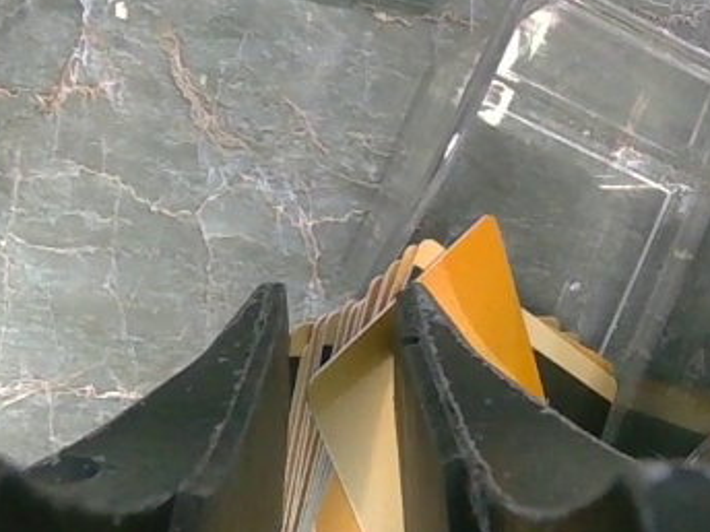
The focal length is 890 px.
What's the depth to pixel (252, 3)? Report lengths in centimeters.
It's about 19.8 cm away.
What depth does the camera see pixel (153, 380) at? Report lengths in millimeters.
I'd estimate 203 mm.
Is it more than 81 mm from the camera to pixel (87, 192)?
yes
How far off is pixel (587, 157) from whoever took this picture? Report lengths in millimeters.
Close to 214 mm.
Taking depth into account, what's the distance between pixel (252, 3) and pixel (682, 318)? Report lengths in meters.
Just about 0.126 m.
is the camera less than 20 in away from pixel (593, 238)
yes
